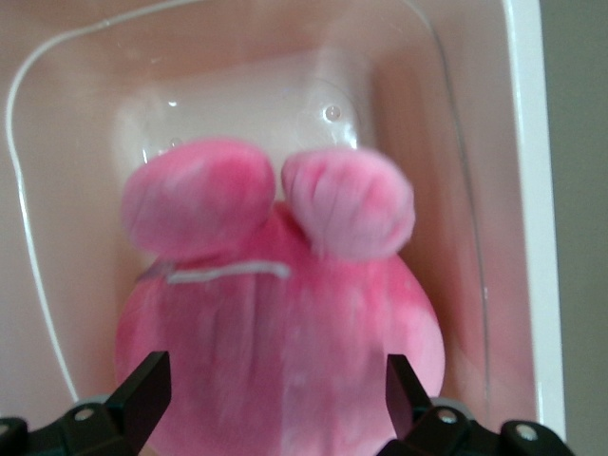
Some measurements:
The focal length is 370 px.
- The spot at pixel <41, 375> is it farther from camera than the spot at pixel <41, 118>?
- No
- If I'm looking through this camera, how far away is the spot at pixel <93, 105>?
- 23.0 cm
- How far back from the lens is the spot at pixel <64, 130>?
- 21.0 cm
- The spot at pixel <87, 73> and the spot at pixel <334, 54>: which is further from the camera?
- The spot at pixel <334, 54>
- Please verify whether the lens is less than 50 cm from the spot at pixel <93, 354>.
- Yes
